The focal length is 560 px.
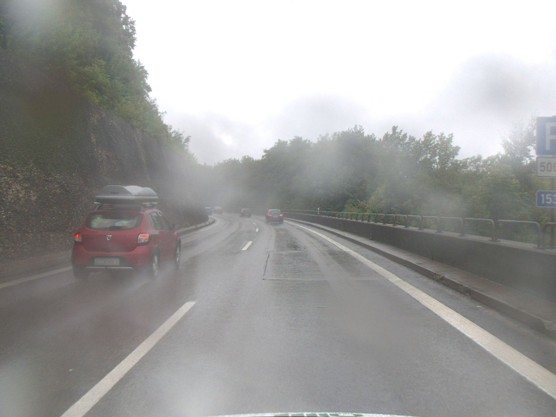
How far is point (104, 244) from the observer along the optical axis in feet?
34.1

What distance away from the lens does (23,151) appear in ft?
56.0

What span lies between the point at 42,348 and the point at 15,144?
8.38m

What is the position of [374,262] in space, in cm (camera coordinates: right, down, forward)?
(273, 146, 1587)

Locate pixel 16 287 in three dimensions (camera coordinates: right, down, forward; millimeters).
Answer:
(-4493, 1294, 9731)

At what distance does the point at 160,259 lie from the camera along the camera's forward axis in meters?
11.0

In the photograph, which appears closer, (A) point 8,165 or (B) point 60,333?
(B) point 60,333

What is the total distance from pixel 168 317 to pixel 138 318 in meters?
2.63

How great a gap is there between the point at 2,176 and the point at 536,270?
1333 centimetres

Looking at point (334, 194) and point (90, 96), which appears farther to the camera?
point (334, 194)

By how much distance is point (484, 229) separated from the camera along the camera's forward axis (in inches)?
364

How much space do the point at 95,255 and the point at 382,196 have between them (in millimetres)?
45140

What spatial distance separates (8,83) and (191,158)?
4652cm

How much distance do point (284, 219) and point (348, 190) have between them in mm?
14636

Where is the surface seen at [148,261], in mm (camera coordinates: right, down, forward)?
(-2455, 969, 10744)

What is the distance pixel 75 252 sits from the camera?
33.9ft

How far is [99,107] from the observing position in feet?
89.5

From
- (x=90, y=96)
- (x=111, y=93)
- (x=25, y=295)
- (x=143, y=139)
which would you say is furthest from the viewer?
(x=143, y=139)

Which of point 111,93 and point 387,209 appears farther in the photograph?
point 387,209

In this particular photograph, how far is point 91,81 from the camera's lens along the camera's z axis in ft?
97.2

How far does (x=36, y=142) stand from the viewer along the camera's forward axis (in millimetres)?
18202

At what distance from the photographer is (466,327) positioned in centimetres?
720

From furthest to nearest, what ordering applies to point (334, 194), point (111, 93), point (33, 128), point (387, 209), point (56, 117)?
1. point (334, 194)
2. point (387, 209)
3. point (111, 93)
4. point (56, 117)
5. point (33, 128)
